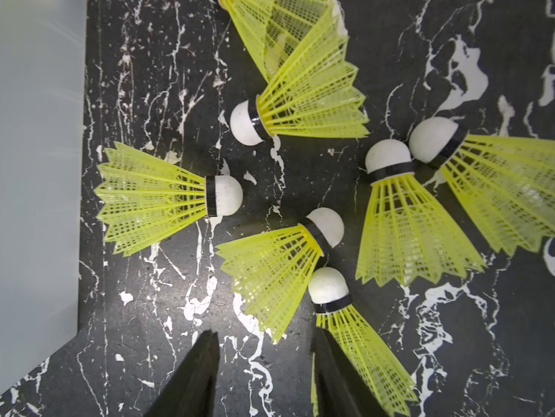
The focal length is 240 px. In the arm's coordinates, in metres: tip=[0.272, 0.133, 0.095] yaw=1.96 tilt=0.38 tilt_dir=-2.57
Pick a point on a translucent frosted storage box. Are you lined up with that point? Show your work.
Translucent frosted storage box: pixel (8, 42)
Going straight down, the gripper lands at: (274, 283)
Offset right in the picture ≈ -0.142 m
Offset up in the picture ≈ 0.125 m
Picture right, in the arm's axes = (cos(yaw), sin(yaw)) = (cos(1.96), sin(1.96)) = (-0.379, 0.925)
Picture up, in the arm's axes = (-sin(yaw), cos(yaw)) = (-0.925, -0.379)
Move = offset right × picture right + offset up × picture up = -0.142 × (-0.379, 0.925) + 0.125 × (-0.925, -0.379) = (-0.062, -0.179) m
New position = tip + move = (0.272, 0.133) + (-0.062, -0.179) = (0.210, -0.046) m
Length of the move = √((-0.062)² + (-0.179)²) = 0.189 m
Lined up (within 0.02 m)? 0.189 ≥ 0.02, so no
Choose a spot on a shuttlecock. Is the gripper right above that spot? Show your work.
Shuttlecock: pixel (155, 198)
Going straight down, the gripper lands at: (274, 283)
Offset right in the picture ≈ -0.071 m
Offset up in the picture ≈ 0.049 m
Picture right, in the arm's axes = (cos(yaw), sin(yaw)) = (cos(1.96), sin(1.96)) = (-0.379, 0.925)
Picture up, in the arm's axes = (-sin(yaw), cos(yaw)) = (-0.925, -0.379)
Move = offset right × picture right + offset up × picture up = -0.071 × (-0.379, 0.925) + 0.049 × (-0.925, -0.379) = (-0.018, -0.084) m
New position = tip + move = (0.272, 0.133) + (-0.018, -0.084) = (0.254, 0.049) m
Length of the move = √((-0.018)² + (-0.084)²) = 0.086 m
Lined up (within 0.02 m)? 0.086 ≥ 0.02, so no
